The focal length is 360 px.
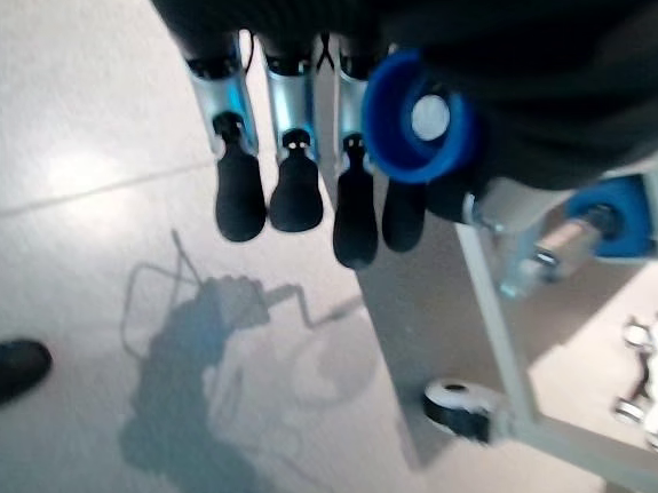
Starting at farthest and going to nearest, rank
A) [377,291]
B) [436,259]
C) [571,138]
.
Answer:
[436,259]
[377,291]
[571,138]

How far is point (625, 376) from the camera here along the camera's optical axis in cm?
112.0

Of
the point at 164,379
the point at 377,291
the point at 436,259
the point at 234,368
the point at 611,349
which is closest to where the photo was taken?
the point at 164,379

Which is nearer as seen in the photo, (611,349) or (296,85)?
(296,85)

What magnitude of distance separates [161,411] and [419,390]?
1.513 feet

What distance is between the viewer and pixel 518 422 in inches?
21.50

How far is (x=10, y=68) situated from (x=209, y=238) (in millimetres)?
300

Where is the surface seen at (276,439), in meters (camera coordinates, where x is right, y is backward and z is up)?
(-0.083, -0.547, -0.303)

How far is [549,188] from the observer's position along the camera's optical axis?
2.97 inches

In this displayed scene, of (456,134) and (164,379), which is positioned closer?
(456,134)

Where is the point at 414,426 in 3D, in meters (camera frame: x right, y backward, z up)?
(0.167, -0.677, -0.351)

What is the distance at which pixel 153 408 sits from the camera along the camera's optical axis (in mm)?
473

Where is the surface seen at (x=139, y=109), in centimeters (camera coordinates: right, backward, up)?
(-26.0, -51.1, 18.8)

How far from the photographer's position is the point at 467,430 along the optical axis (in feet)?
1.88

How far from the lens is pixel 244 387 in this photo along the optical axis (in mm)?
533

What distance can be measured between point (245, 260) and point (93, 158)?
0.23m

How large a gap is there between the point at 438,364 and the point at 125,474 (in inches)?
22.11

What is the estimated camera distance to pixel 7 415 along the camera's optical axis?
0.40 m

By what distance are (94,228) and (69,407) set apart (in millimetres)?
222

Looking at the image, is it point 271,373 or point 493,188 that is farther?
point 271,373

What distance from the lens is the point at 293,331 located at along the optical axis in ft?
1.91

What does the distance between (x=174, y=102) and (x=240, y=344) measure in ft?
1.20

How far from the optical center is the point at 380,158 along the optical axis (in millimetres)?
97
